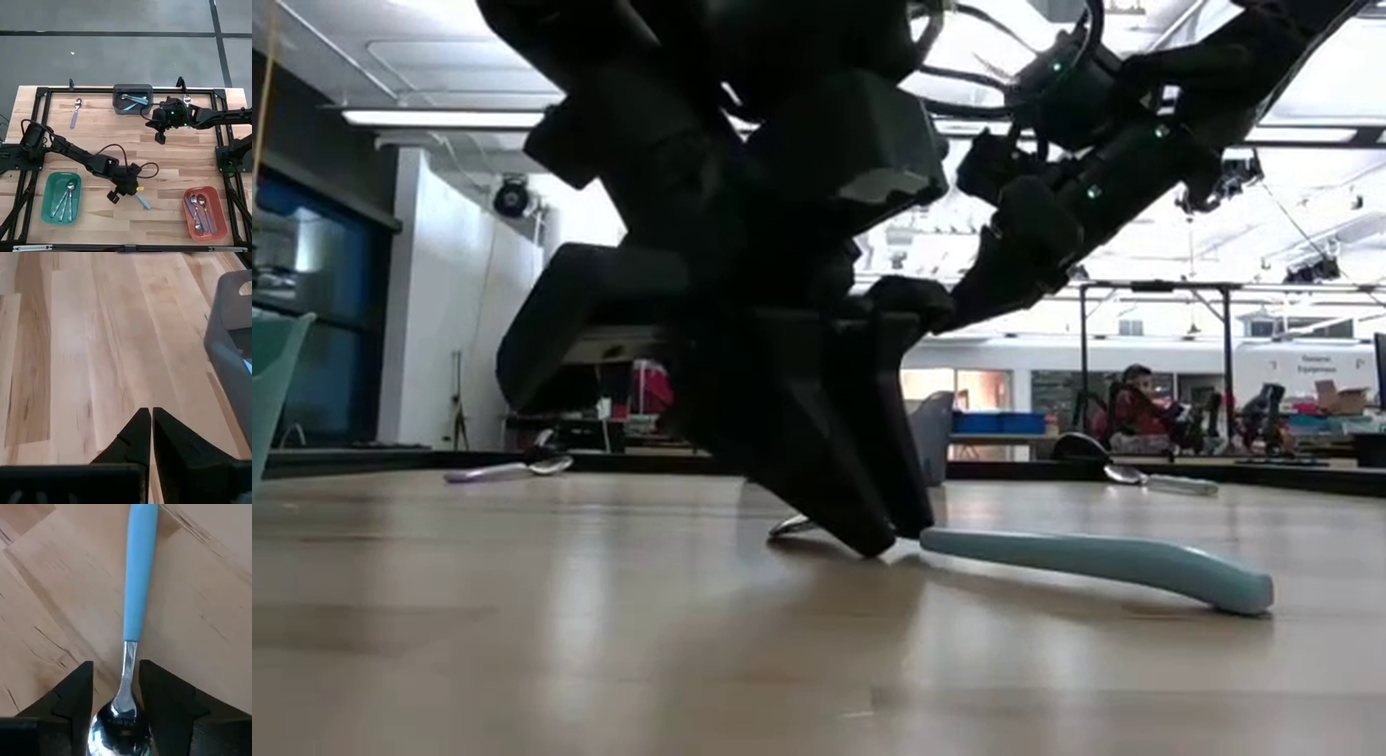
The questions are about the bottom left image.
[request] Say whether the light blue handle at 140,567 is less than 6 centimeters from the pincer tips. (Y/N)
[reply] Y
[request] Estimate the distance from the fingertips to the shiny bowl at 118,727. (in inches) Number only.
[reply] 1
